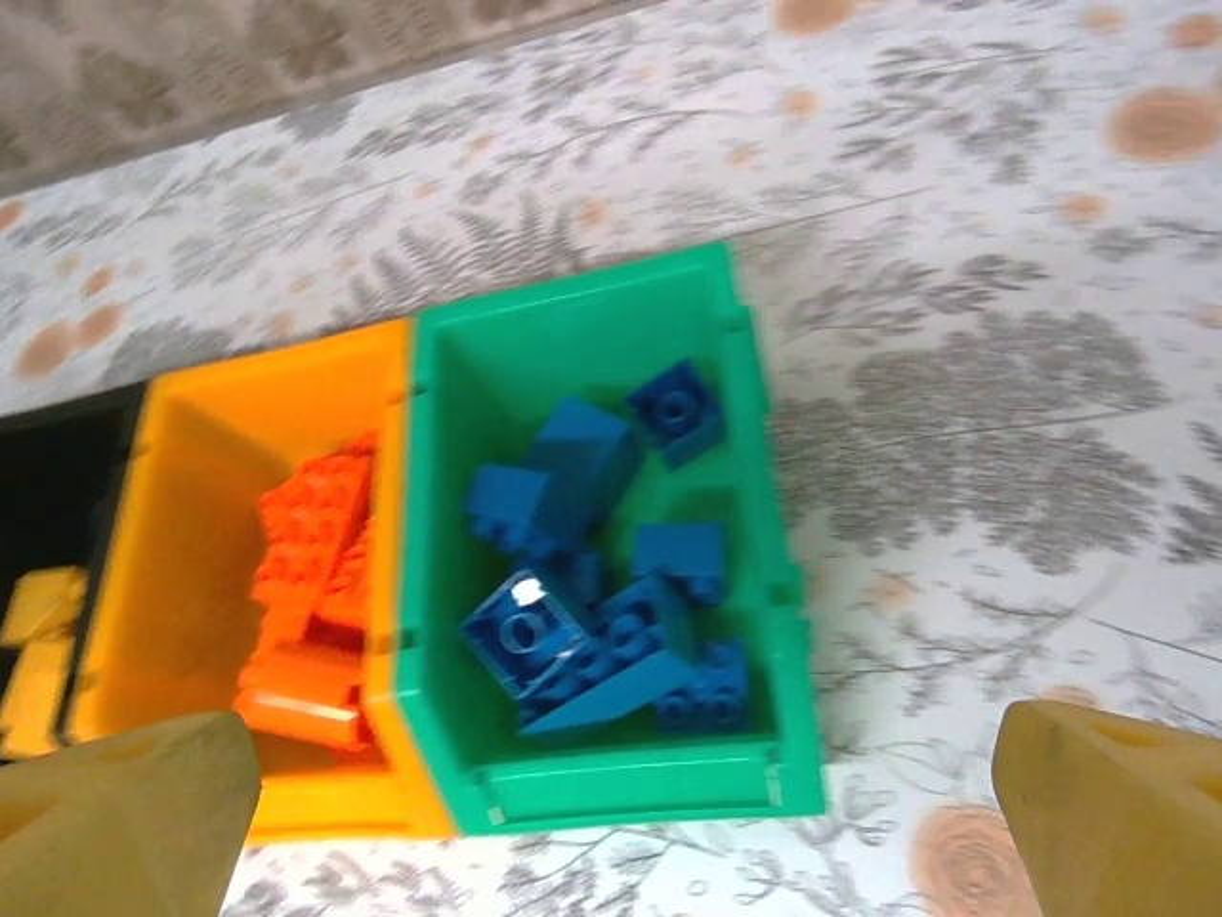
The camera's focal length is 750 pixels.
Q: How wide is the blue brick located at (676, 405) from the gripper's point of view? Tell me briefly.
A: It's about 0.030 m across.
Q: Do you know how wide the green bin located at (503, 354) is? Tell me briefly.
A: 0.117 m, roughly.
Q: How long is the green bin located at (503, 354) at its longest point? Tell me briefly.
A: close to 0.181 m
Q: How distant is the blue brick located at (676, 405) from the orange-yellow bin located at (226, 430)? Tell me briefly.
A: Straight line: 0.197 m.
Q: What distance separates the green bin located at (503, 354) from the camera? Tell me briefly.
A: 0.290 m, roughly.
